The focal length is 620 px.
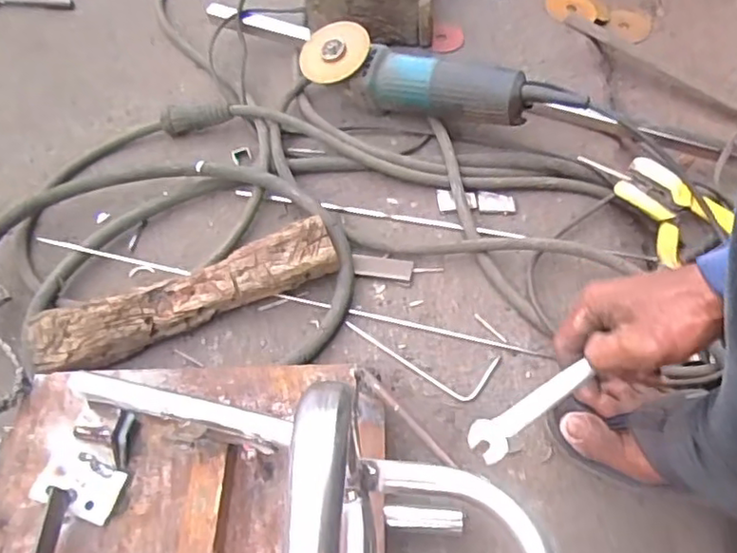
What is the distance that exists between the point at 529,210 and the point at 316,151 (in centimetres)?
25.4

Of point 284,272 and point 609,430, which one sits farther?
point 284,272

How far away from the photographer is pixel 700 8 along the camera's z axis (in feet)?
3.097

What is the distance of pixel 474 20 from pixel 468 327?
0.498m

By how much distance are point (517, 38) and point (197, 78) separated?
1.455ft

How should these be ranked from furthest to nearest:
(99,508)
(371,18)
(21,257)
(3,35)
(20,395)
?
(3,35), (371,18), (21,257), (20,395), (99,508)

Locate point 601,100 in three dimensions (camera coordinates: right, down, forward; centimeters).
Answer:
(30.3, -22.9, 81.2)

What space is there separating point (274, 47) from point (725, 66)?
0.620 meters

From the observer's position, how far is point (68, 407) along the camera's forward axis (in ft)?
1.719

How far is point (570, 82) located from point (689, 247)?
280 mm

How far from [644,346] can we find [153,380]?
38.5 centimetres

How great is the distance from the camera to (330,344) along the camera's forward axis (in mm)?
590

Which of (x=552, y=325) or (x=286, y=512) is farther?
(x=552, y=325)

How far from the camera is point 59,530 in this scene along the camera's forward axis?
470mm

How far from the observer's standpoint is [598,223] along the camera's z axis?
672mm

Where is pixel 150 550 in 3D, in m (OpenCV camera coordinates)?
(-0.162, 0.204, 0.464)

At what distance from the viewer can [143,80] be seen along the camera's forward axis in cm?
84.4

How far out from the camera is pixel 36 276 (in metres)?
0.661

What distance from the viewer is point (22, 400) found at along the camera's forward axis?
1.746 feet

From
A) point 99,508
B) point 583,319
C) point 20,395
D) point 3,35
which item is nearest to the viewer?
point 583,319

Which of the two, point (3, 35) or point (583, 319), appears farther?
point (3, 35)

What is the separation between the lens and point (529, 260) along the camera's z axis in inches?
24.73

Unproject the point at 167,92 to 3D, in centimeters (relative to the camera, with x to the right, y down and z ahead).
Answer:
(-27.0, -24.7, 83.9)
